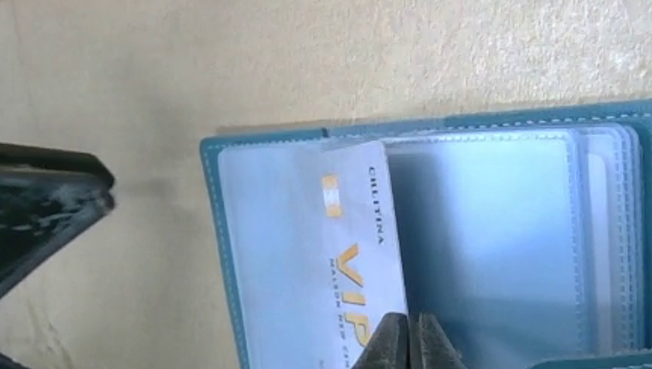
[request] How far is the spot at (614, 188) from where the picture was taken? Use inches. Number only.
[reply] 5.1
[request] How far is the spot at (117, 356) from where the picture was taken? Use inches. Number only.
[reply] 12.9
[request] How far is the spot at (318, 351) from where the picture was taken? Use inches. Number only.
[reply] 8.0
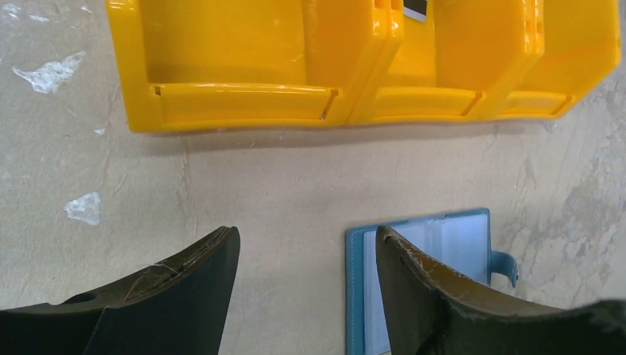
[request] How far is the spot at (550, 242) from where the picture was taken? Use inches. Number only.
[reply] 14.4
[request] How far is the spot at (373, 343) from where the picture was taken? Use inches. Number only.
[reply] 10.2
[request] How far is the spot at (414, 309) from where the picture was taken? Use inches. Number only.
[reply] 3.5
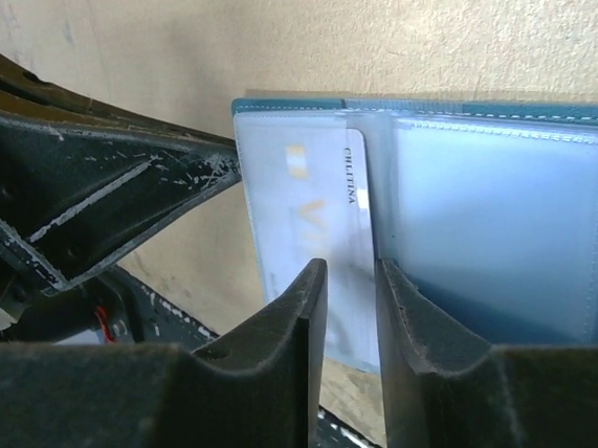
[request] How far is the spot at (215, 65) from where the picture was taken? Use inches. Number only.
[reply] 7.6
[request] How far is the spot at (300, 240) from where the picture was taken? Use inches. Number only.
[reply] 6.6
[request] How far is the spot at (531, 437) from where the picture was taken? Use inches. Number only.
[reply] 1.1
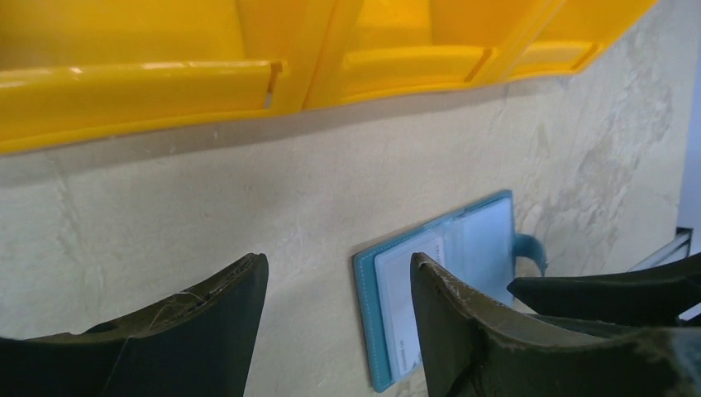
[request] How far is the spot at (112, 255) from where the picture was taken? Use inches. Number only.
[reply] 5.8
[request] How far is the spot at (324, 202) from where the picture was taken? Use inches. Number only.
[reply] 7.9
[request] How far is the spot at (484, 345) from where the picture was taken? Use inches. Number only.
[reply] 2.6
